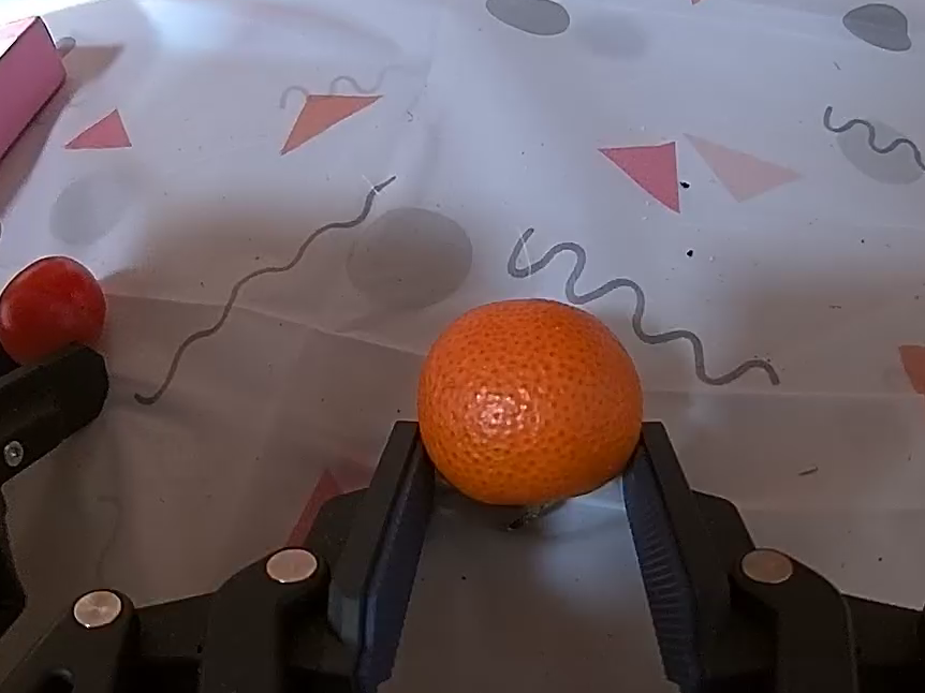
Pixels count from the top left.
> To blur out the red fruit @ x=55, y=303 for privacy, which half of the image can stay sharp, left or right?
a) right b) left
a
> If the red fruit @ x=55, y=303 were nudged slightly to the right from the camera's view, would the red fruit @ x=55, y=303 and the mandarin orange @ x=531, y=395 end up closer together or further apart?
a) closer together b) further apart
a
